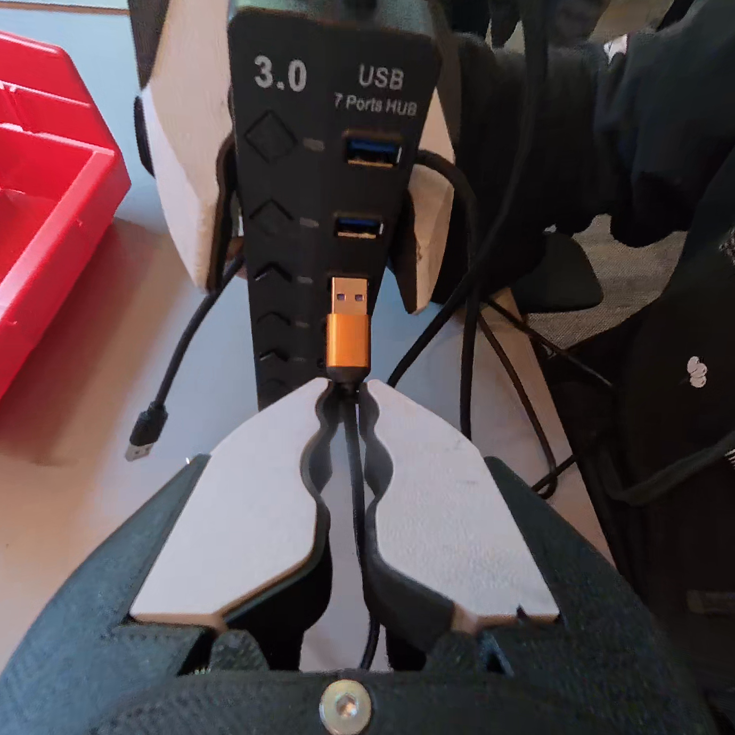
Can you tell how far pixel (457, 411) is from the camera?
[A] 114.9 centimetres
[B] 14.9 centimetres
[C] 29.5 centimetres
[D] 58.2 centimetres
C

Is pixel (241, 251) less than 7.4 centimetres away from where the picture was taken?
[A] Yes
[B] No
B

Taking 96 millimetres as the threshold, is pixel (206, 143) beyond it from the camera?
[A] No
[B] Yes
B

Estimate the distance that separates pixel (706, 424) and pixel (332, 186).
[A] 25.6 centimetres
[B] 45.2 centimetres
A

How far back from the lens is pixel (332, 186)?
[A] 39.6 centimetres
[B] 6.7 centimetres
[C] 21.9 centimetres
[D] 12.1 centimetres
D

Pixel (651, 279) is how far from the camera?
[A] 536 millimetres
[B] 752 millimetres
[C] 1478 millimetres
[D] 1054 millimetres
C

